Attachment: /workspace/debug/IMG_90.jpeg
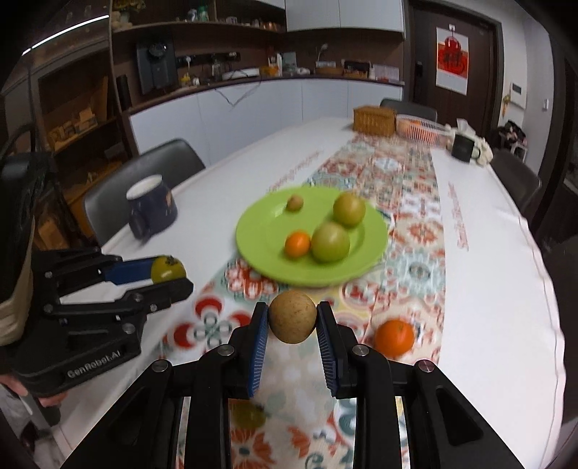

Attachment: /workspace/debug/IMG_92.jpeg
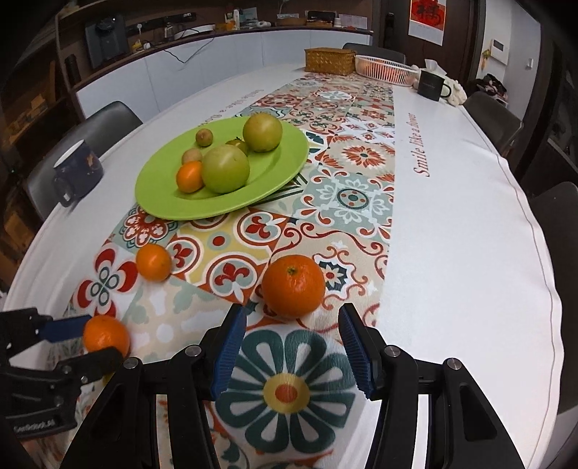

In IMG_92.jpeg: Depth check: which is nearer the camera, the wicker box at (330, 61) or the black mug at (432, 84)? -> I'd say the black mug.
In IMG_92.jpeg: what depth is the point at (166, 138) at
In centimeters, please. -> The camera is 33.0 centimeters from the point at (166, 138).
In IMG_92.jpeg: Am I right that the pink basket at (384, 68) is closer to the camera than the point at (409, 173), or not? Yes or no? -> no
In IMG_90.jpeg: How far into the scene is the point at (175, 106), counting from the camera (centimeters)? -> Maybe 78.8 centimeters.
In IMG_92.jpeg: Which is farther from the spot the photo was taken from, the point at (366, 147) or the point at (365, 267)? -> I'd go with the point at (366, 147).
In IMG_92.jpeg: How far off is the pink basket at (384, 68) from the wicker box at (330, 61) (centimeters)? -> Around 19.2 centimeters.
